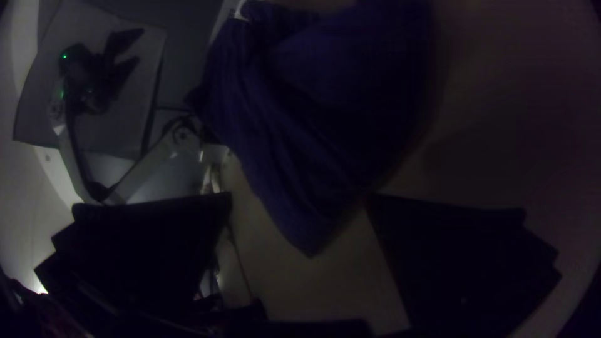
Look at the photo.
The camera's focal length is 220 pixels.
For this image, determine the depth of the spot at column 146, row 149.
66.8 cm or so.
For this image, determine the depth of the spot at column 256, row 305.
Roughly 28.5 cm from the viewpoint.
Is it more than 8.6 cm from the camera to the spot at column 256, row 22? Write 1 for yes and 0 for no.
1
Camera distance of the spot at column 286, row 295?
22.4 cm from the camera.
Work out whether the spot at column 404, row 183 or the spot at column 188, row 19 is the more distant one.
It's the spot at column 188, row 19.
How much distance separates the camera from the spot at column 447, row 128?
That's 10.1 cm.
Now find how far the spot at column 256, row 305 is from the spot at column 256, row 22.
roughly 42.1 cm
